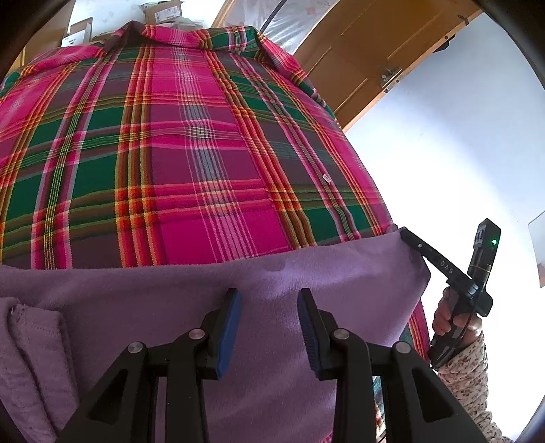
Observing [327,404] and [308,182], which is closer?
[327,404]

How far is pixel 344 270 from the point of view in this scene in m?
0.18

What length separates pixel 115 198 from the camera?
113 mm

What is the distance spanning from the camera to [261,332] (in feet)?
0.40

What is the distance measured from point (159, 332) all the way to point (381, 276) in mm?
217

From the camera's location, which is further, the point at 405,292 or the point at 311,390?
the point at 405,292

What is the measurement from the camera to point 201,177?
0.16 meters

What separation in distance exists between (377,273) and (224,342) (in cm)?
18.8

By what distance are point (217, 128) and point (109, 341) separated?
205 millimetres

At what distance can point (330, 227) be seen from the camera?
8.26 inches

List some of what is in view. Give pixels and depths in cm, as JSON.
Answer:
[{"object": "purple garment", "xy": [272, 272], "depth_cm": 13.5}]

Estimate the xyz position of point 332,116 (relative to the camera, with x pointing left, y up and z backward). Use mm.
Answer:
(-139, 276, -398)

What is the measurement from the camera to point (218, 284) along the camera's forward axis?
11.6 cm

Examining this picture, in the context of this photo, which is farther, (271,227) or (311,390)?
(271,227)

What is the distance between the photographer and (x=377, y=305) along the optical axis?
189mm

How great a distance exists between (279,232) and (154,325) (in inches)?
4.67

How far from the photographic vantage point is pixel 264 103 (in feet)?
0.86

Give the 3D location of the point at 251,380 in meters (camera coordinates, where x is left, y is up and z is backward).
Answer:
(0.011, -0.084, -0.104)
